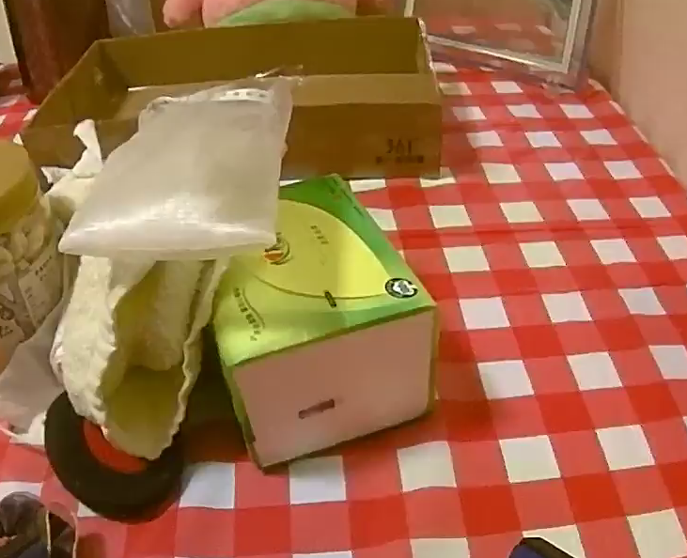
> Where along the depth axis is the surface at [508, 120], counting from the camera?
Close to 62.3 cm.
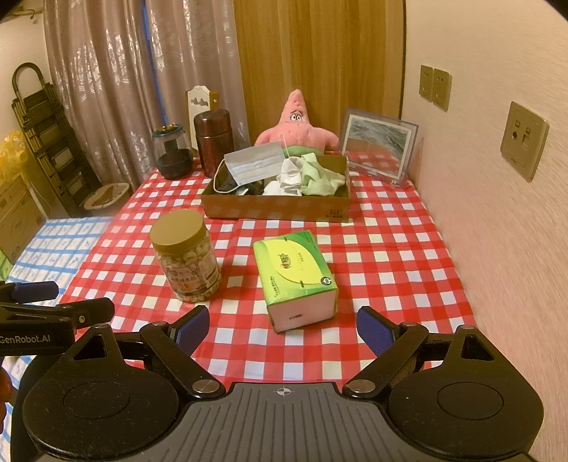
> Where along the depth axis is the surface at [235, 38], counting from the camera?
Close to 119.8 cm.
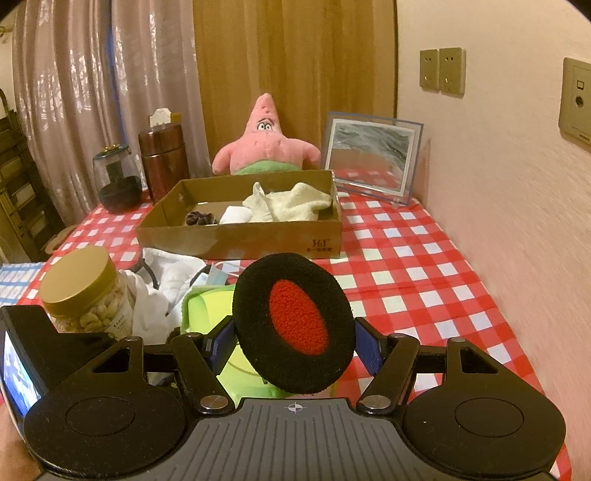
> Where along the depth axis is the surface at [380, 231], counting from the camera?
Close to 46.8 cm.
